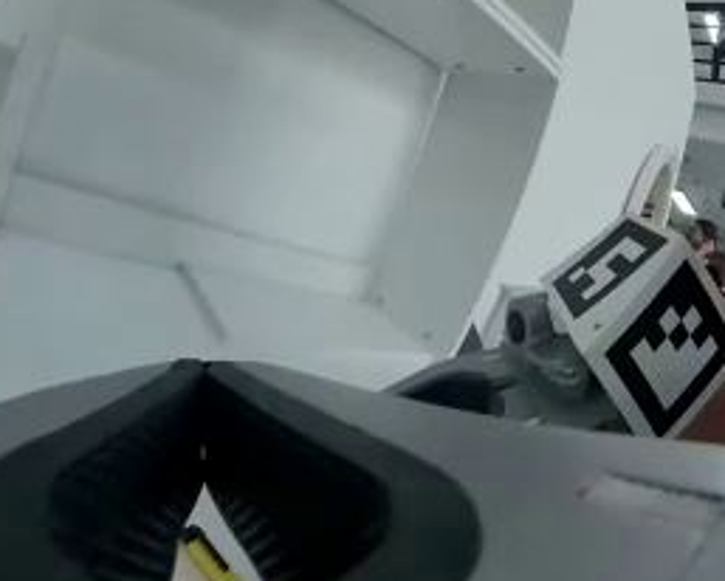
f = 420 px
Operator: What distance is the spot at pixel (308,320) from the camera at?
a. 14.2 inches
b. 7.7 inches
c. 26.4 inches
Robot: c. 26.4 inches
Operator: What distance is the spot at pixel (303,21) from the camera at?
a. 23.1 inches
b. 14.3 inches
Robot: a. 23.1 inches
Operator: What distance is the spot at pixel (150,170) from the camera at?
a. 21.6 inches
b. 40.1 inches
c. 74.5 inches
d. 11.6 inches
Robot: a. 21.6 inches
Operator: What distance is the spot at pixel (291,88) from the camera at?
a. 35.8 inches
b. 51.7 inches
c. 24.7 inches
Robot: c. 24.7 inches
